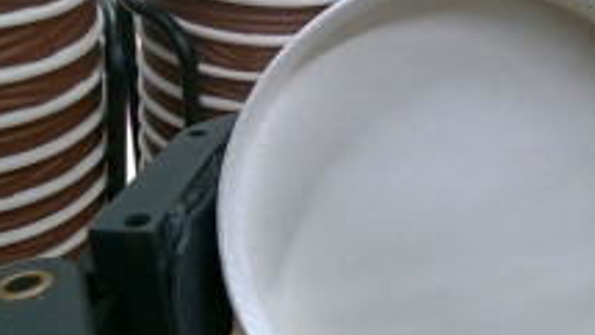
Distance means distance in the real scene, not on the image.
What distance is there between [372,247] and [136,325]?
0.032m

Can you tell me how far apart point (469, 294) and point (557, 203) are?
18 millimetres

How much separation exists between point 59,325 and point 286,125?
0.037 meters

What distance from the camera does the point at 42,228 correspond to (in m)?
0.214

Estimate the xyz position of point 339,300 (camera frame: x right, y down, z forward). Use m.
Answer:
(0.006, 0.019, 0.087)

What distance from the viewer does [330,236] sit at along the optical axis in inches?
3.44

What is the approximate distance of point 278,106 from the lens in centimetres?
8.6

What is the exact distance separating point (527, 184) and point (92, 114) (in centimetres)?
16.6

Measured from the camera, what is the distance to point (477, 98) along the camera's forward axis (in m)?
0.083

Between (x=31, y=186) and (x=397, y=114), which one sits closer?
(x=397, y=114)

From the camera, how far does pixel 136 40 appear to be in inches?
10.28

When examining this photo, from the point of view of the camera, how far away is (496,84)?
0.272 feet

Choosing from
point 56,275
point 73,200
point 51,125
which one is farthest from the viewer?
point 73,200

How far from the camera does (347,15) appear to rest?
82 mm

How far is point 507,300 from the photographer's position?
82 millimetres

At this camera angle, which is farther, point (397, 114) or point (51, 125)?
point (51, 125)

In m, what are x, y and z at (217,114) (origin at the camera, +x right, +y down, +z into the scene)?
(-0.030, -0.021, 0.242)

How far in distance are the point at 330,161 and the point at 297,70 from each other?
14 millimetres

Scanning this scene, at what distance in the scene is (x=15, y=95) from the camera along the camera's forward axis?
185 mm

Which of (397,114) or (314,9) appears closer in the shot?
(397,114)

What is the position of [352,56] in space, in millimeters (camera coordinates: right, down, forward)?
(8, -16, 85)

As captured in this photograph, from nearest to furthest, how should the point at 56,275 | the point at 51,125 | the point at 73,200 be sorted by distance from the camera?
1. the point at 56,275
2. the point at 51,125
3. the point at 73,200

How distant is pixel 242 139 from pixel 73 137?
138 mm
